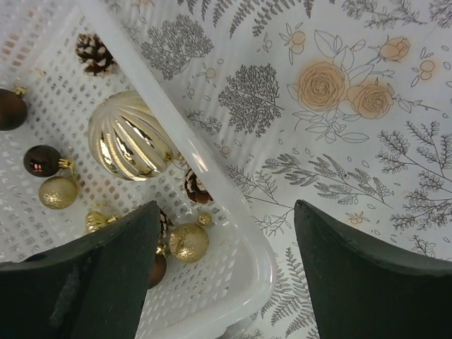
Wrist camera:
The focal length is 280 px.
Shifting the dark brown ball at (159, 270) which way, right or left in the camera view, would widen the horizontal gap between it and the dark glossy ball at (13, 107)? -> Right
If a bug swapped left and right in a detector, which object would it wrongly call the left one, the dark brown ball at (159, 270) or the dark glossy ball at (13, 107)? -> The dark brown ball
